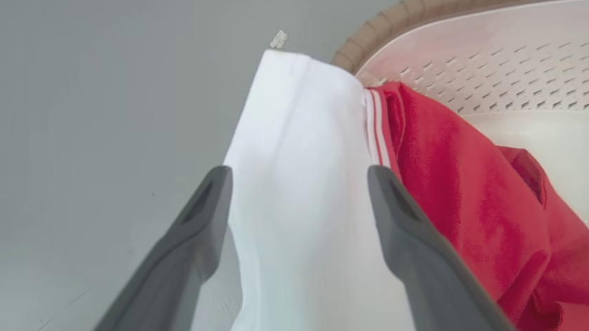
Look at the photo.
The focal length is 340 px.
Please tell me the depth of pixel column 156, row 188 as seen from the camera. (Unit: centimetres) 27.1
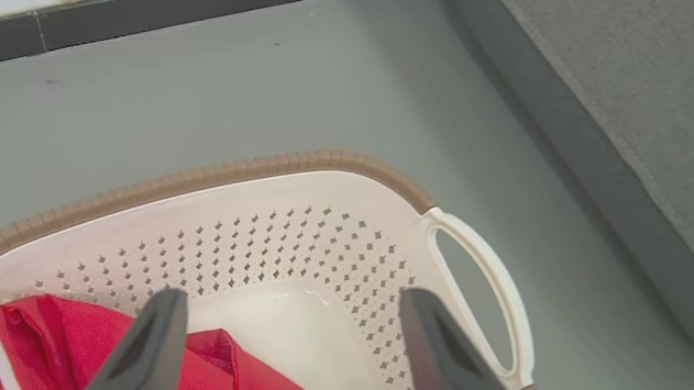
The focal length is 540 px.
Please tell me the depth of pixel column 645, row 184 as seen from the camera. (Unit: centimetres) 44.0
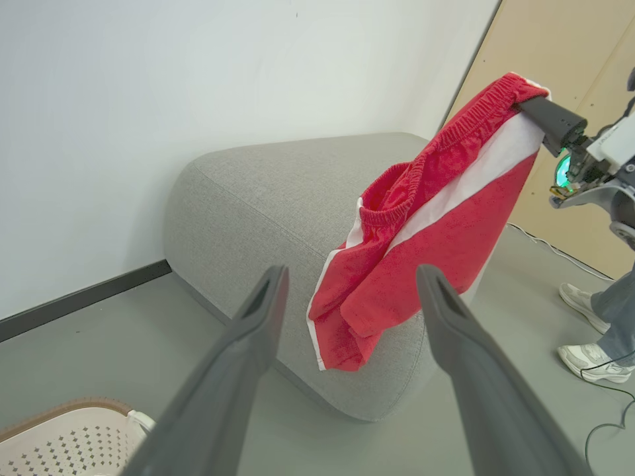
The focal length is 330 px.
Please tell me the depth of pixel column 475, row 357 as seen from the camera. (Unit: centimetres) 7.2
